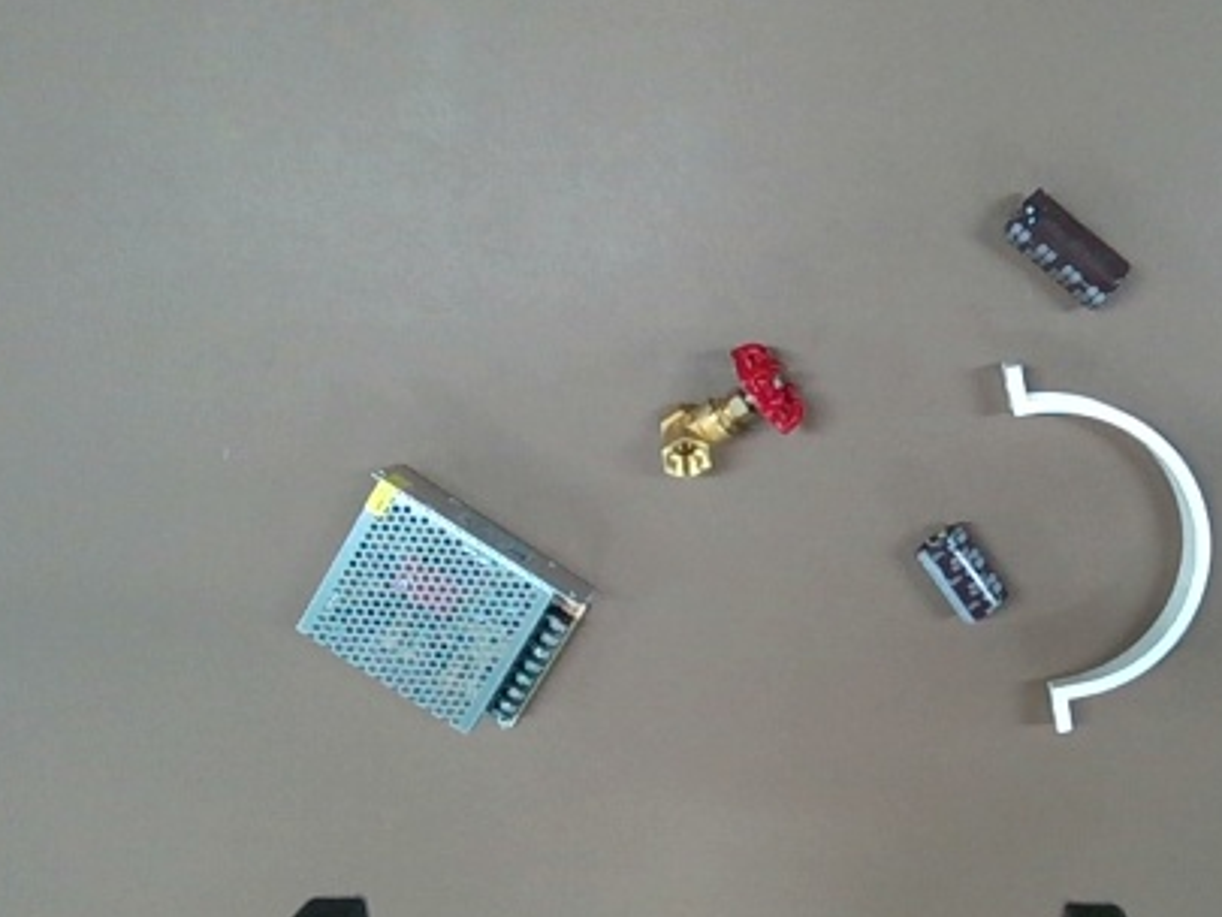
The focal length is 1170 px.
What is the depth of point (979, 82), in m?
0.592
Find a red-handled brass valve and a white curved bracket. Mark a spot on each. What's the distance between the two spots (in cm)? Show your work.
Red-handled brass valve: at (695, 429), depth ≈ 60.4 cm
White curved bracket: at (1030, 405), depth ≈ 59.5 cm
Offset across the image ≈ 17.1 cm
Depth offset = 60.4 - 59.5 = 0.9 cm
Straight-line distance = √(offset across the image² + depth offset²) = √(17.1² + 0.9²) = 17.1 cm
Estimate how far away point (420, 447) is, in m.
0.646
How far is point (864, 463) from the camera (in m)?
0.631
